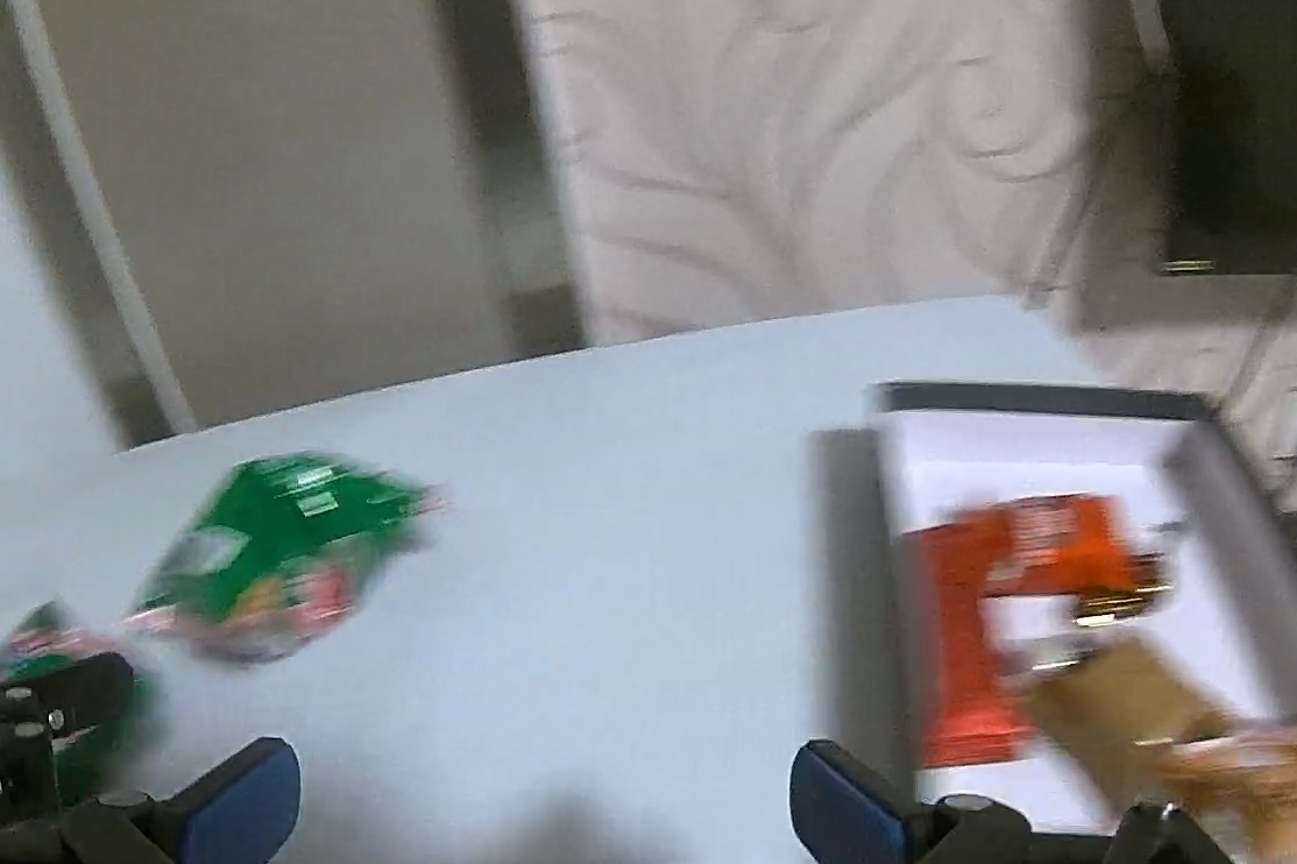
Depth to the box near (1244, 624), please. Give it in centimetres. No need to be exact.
26 centimetres
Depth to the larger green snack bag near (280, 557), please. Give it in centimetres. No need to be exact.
33 centimetres
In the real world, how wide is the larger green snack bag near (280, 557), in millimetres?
91 millimetres
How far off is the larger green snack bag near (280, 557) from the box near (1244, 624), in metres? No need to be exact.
0.39 metres
